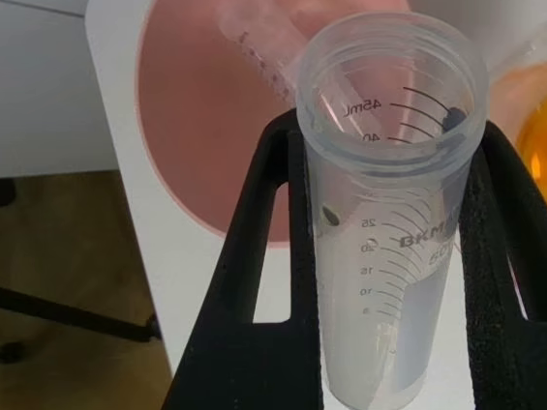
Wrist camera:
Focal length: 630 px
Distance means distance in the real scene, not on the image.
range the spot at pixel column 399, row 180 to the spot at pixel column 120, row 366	164.8 centimeters
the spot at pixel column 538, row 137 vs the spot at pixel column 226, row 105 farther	The spot at pixel column 226, row 105
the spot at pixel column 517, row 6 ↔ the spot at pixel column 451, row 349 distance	17.3 centimeters
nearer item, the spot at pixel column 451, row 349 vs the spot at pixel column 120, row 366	The spot at pixel column 451, row 349
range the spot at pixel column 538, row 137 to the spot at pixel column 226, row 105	16.4 centimeters
